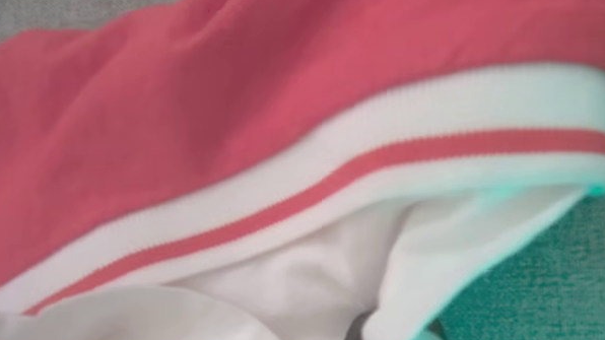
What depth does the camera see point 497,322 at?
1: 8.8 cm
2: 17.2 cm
1
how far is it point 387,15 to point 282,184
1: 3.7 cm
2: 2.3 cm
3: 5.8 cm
1
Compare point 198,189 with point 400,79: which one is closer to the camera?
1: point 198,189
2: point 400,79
2
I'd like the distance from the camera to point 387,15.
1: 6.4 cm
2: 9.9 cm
2
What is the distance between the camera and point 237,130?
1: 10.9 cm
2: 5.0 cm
1
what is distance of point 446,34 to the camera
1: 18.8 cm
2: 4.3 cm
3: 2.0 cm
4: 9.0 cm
4
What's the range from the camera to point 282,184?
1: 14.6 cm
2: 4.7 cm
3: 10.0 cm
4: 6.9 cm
3
